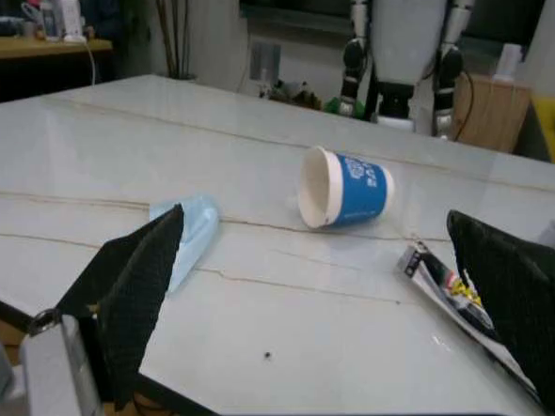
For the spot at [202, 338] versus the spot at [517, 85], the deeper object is the spot at [517, 85].
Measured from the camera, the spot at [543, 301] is 7.5 cm away.
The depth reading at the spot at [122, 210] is 41.2 cm.
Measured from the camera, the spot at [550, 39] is 184.7 cm away.
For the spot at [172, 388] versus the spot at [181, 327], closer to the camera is the spot at [172, 388].
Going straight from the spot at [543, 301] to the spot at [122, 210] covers 43.5 cm.
